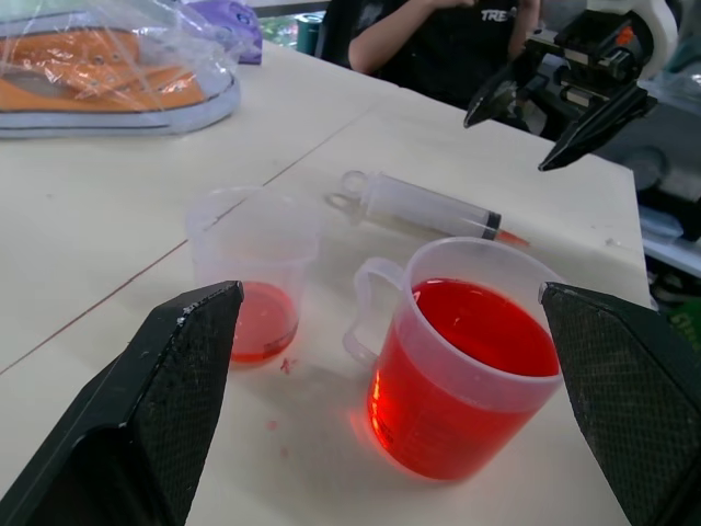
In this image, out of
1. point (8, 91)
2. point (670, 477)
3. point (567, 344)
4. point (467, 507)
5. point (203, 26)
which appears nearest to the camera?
point (670, 477)

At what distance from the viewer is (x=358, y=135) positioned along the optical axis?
1.805 ft

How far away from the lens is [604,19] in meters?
0.27

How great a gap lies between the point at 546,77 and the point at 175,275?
32.7 centimetres

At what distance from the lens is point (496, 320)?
0.804ft

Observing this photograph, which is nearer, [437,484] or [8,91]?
[437,484]

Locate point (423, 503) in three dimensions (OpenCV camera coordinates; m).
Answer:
(0.038, 0.127, 0.229)

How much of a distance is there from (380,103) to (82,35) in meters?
0.39

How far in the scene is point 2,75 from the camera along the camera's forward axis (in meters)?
0.40

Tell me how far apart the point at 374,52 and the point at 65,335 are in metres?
0.93

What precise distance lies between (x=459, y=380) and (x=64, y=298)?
0.822ft

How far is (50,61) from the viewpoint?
0.41 meters

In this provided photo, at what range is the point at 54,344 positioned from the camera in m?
0.25

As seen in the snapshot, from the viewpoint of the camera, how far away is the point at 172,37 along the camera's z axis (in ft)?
1.50

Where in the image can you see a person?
(437, 32)

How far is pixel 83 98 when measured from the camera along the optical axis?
0.42 meters

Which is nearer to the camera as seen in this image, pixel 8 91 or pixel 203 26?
pixel 8 91

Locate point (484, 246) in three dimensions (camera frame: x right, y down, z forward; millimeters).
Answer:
(72, -11, 234)
